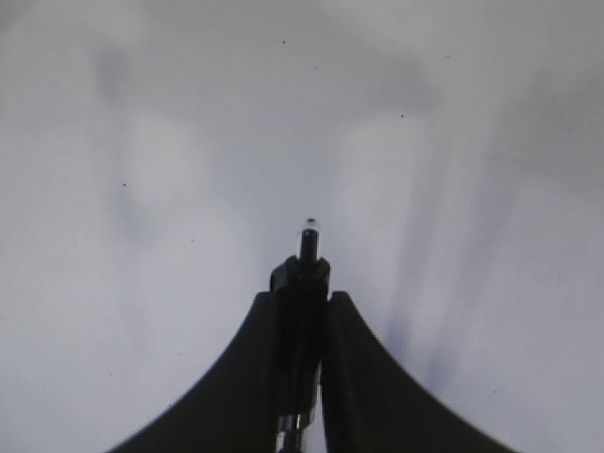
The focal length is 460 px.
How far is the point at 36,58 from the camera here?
0.25 metres

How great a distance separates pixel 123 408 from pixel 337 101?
20.8 centimetres

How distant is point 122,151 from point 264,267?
9.8 centimetres

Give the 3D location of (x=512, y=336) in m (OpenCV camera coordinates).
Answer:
(0.107, 0.065, 0.238)

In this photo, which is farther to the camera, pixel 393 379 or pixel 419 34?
pixel 419 34

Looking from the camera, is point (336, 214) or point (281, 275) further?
point (336, 214)

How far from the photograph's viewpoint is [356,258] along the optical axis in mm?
242

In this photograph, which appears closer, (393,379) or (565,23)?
(393,379)

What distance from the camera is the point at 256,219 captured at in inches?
9.66

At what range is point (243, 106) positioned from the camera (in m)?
0.24

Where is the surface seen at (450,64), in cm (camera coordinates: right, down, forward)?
(7.2, -7.0, 22.8)

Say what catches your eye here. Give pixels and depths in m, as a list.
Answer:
- pen (305, 274): 0.115 m

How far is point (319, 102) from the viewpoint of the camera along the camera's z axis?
236 mm

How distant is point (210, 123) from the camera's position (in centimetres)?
24.2

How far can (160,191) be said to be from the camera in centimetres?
24.9

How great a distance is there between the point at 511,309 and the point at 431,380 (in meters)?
0.06

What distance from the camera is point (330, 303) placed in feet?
0.35

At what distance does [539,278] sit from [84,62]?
259 millimetres
